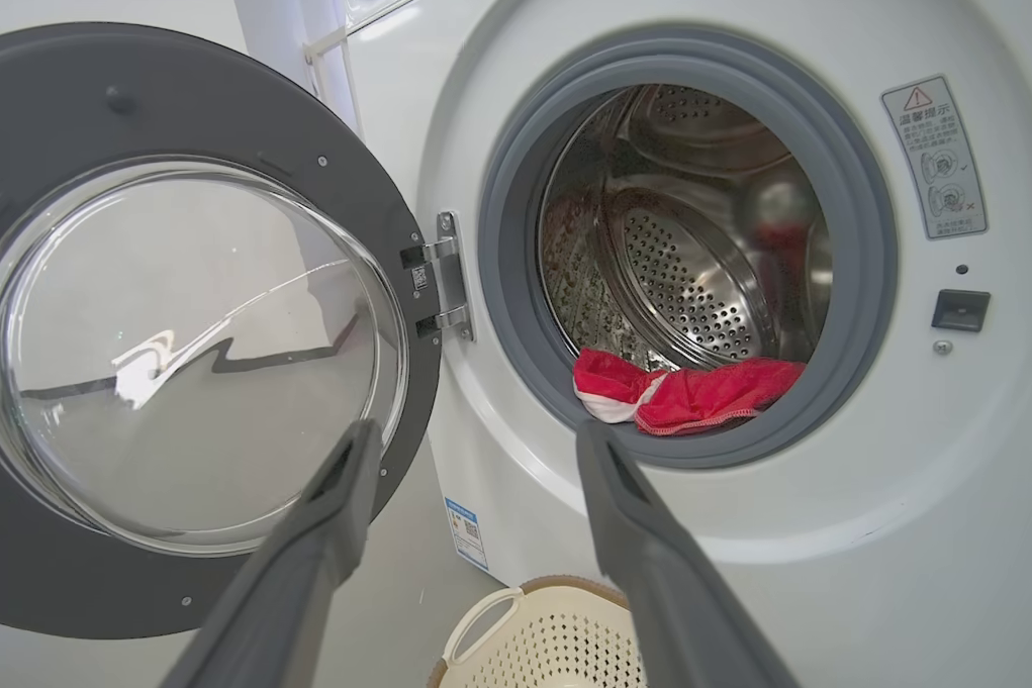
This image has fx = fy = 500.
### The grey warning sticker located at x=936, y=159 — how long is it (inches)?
3.2 inches

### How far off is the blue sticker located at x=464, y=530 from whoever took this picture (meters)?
0.693 meters

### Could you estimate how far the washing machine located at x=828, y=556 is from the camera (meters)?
0.332 meters

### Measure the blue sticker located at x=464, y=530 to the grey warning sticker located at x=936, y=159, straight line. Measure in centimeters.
62.2 centimeters

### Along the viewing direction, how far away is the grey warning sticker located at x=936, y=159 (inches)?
9.3 inches

